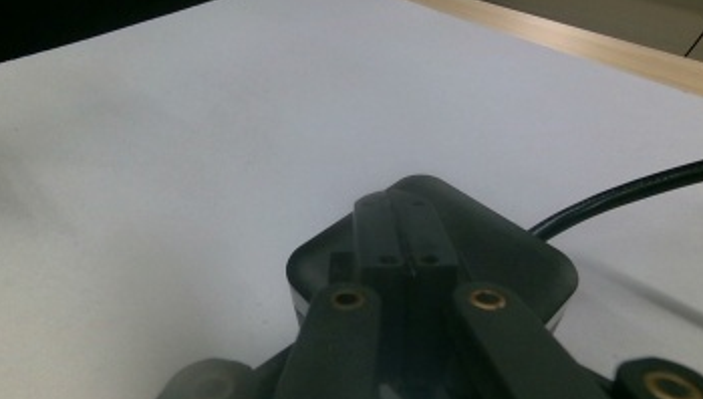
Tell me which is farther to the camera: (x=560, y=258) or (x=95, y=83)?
(x=95, y=83)

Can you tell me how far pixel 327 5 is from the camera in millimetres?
413

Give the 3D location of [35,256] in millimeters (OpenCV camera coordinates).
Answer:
(-146, 27, 200)

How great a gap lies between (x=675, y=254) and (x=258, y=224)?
18.2 cm

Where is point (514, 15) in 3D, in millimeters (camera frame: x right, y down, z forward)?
(158, -179, 424)

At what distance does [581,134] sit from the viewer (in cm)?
24.6

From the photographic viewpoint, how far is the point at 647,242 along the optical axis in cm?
18.7

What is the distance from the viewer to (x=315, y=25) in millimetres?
380

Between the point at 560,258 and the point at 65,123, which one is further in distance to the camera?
the point at 65,123

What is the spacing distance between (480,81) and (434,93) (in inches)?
1.38

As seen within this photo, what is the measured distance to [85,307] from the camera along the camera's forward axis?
17.8 cm

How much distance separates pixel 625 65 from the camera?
0.342 m

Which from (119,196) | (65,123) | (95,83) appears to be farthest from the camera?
(95,83)

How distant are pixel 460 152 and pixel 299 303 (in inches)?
6.66

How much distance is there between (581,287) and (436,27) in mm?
259

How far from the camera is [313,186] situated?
226 millimetres

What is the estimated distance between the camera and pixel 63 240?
0.679 ft

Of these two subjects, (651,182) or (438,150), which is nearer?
(651,182)

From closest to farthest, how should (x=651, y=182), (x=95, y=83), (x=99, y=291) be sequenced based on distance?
1. (x=651, y=182)
2. (x=99, y=291)
3. (x=95, y=83)

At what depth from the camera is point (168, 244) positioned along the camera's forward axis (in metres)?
0.201

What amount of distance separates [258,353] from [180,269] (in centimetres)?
5.7

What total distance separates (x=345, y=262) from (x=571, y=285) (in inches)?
2.32

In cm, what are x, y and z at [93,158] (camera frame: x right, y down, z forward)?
(-15.0, -2.4, 25.4)
